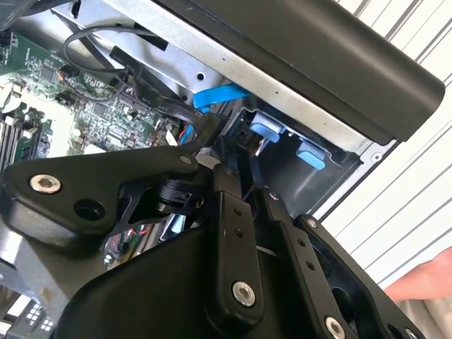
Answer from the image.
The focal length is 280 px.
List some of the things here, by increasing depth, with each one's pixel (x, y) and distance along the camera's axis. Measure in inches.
1. blue flat cable: [202, 100], 5.6 in
2. black cable: [87, 32], 7.3 in
3. black cable: [87, 42], 10.9 in
4. green circuit board: [27, 70], 11.2 in
5. black cable: [116, 93], 11.2 in

